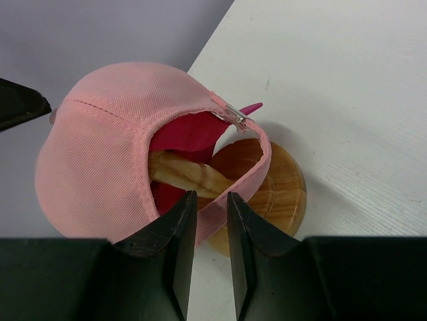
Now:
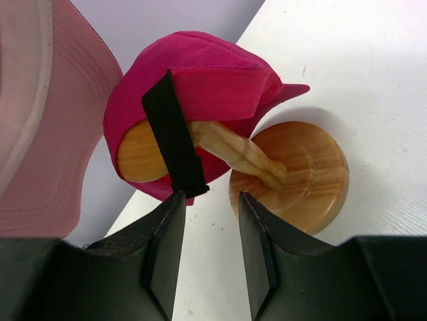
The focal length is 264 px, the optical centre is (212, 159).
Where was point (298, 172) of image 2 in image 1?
[258, 192]
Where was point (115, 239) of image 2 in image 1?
on the gripper
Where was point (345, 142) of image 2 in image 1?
[304, 162]
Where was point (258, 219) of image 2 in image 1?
on the gripper
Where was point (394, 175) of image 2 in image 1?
[347, 198]
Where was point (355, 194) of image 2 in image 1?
[312, 215]
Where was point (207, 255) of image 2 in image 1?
hidden
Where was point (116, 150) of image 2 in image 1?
moved
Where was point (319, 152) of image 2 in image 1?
[278, 172]
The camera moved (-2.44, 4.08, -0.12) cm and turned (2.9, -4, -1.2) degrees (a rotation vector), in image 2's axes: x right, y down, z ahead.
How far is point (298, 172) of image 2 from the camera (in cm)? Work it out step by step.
Match in image 1: (258, 192)
Lens distortion: small
With the camera's turn undone = (258, 192) rotated by (-2.9, 4, 1.2) degrees = (277, 207)
Disparity in y = 207 − 172 = 35 px
Pixels from centre = 207 − 159 = 48 px
Depth = (focal length × move down − pixels from centre × move ahead) ÷ disparity = (264 × 4.08 − 48 × (-0.12)) ÷ 35 = (1077.12 − (-5.76)) ÷ 35 = 1082.88 ÷ 35 = 30.9 cm
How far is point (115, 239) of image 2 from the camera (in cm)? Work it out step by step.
Match in image 1: it moves with the camera, so can't triangulate
Depth ≈ 8.0 cm
